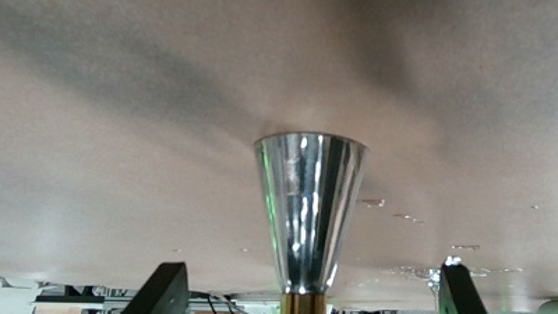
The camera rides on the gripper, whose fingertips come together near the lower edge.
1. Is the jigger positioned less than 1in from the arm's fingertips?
nope
